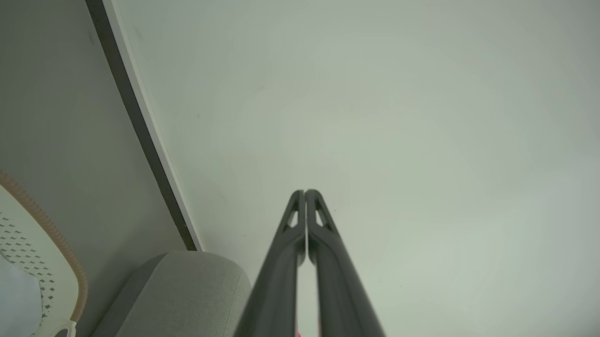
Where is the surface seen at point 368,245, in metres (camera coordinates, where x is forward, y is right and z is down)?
(0.912, 0.271, 0.271)

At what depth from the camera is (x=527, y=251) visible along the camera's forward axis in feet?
2.933

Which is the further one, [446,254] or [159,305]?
[446,254]

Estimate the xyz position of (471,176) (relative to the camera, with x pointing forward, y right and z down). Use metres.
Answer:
(0.713, 0.543, -0.007)

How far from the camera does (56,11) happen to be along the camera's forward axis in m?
0.422

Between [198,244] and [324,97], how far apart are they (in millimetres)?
767

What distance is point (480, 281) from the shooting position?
3.342 feet

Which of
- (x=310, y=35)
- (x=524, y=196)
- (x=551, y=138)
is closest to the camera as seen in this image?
(x=310, y=35)

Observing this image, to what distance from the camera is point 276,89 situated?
0.590 metres

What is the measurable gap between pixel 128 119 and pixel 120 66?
0.466 feet

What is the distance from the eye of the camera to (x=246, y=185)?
0.766 meters

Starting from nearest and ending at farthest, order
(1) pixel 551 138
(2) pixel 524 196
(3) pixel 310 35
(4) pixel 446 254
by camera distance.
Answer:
1. (3) pixel 310 35
2. (1) pixel 551 138
3. (2) pixel 524 196
4. (4) pixel 446 254

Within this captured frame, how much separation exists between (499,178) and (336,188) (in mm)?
520

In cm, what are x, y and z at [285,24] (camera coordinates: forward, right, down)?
(51.0, -3.3, -34.8)

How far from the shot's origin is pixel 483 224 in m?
0.823

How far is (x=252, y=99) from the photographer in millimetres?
606

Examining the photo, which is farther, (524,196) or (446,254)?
(446,254)

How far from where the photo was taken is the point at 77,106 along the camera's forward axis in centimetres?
48.6

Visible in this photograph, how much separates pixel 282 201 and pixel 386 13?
1.953 ft

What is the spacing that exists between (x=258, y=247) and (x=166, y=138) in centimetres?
53.3

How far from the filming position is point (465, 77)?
55.7 centimetres

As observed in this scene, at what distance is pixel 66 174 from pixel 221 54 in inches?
17.01

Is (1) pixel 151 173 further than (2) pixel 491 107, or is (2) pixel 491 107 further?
(1) pixel 151 173
